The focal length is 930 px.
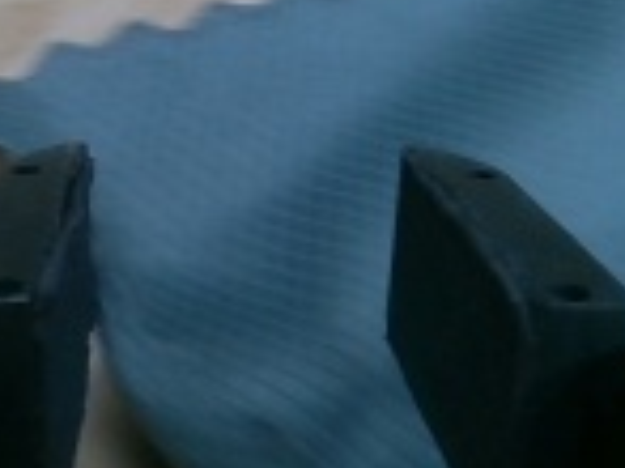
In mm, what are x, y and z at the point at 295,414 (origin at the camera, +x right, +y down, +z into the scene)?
(-2, 20, 103)

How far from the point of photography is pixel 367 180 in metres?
0.130

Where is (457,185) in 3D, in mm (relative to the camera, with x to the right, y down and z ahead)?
(14, -5, 94)

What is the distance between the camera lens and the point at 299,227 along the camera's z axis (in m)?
0.121

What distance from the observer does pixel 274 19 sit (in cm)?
15.5

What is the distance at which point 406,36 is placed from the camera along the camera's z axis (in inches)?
6.20

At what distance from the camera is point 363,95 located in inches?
5.62

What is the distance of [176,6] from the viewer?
15.2cm

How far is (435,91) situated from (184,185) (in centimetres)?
4.5

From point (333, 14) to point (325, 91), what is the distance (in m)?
0.020

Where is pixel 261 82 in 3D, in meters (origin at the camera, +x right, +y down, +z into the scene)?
(-0.008, -0.024, 0.146)

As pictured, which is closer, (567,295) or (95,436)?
(567,295)

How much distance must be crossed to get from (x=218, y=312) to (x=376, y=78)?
0.180 ft

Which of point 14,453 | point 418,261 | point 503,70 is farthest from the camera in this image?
point 503,70

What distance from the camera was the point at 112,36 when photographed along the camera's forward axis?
0.482 feet

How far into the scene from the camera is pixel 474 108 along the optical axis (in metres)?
0.143

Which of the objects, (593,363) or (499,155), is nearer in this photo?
(593,363)

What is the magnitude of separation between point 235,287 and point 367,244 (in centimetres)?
1.9

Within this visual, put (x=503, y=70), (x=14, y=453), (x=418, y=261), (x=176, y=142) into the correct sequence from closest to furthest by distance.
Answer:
(x=14, y=453), (x=418, y=261), (x=176, y=142), (x=503, y=70)

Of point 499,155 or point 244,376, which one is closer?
point 244,376

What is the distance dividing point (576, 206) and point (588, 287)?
0.056 metres

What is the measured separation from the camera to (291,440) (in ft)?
0.334

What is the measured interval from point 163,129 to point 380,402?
0.166ft
